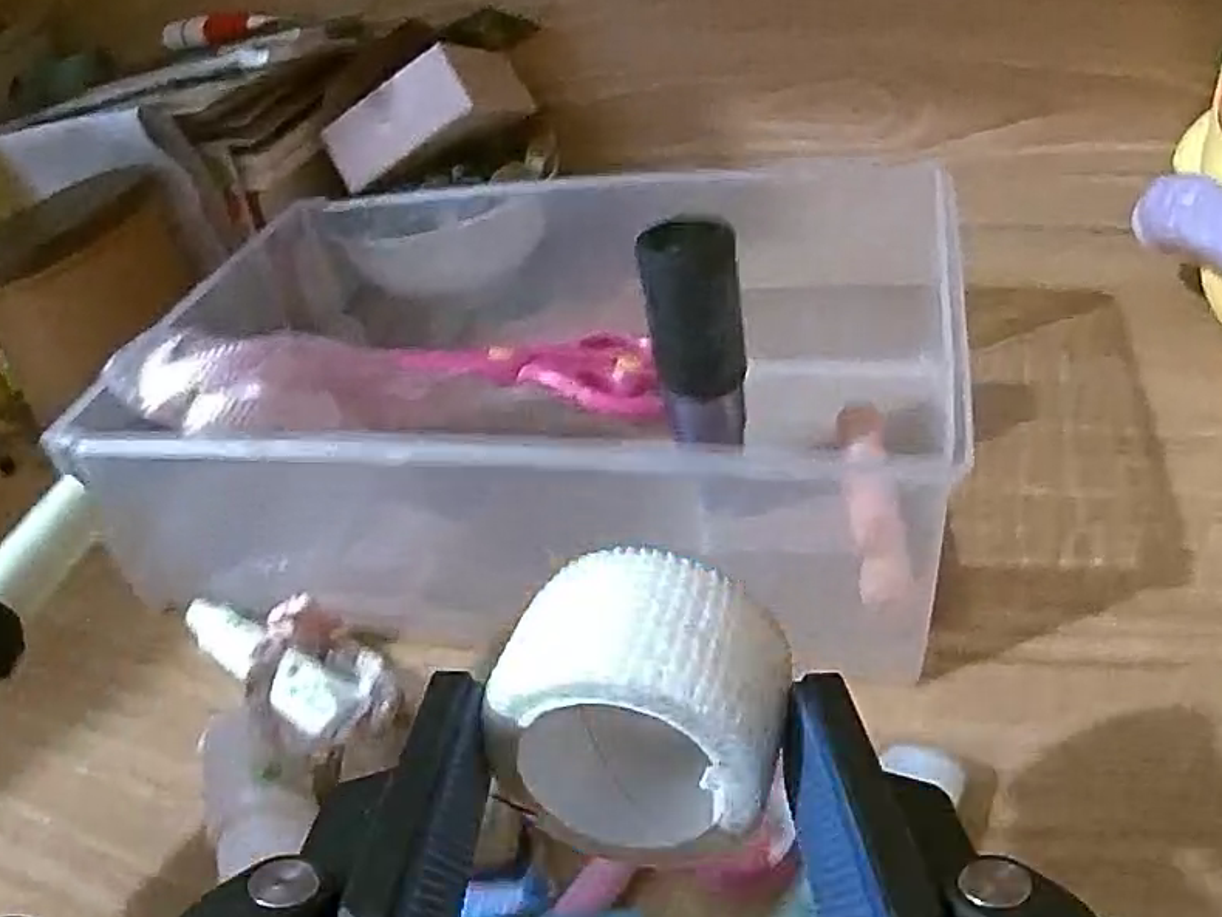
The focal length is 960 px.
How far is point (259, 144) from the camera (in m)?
0.375
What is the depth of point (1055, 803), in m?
0.194
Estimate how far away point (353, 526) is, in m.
0.242
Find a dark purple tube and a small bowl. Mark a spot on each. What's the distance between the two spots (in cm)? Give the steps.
Dark purple tube: pixel (695, 331), depth ≈ 24.3 cm
Small bowl: pixel (447, 246), depth ≈ 36.3 cm
Offset across the image ≈ 10.2 cm
Depth offset = 36.3 - 24.3 = 12.0 cm
Total distance = √(offset across the image² + depth offset²) = √(10.2² + 12.0²) = 15.7 cm
